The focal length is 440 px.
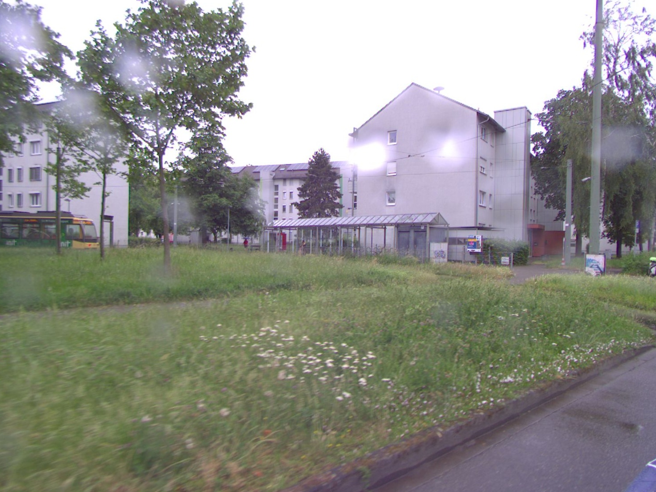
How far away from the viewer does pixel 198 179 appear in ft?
146

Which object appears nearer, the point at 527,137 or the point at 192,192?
the point at 527,137

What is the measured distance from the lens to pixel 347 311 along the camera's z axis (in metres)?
6.81

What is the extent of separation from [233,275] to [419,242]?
18.4 m

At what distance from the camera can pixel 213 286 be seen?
1123cm

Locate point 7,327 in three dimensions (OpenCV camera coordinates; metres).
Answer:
(-3.68, 0.90, 4.92)

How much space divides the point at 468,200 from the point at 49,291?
32.5 meters

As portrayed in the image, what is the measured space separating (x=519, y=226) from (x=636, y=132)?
1151cm

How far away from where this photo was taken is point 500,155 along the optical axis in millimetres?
40513

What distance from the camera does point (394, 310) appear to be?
7005 mm

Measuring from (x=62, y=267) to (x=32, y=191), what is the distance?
127 feet

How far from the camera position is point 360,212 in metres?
41.7

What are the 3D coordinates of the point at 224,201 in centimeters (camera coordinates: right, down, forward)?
(-1005, -411, 4260)

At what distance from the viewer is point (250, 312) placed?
6.62 metres

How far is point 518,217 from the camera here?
39.7m

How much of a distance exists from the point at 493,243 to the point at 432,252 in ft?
18.5

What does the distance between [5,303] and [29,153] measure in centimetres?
4655

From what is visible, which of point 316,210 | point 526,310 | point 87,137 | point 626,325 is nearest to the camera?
point 526,310

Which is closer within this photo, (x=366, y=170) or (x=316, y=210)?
(x=366, y=170)

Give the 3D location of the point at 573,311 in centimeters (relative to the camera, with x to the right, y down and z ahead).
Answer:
(396, 101, 740)

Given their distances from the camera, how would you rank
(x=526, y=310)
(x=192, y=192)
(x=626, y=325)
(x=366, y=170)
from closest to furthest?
1. (x=526, y=310)
2. (x=626, y=325)
3. (x=366, y=170)
4. (x=192, y=192)

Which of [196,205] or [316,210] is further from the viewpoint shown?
[316,210]

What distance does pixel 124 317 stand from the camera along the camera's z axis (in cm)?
607
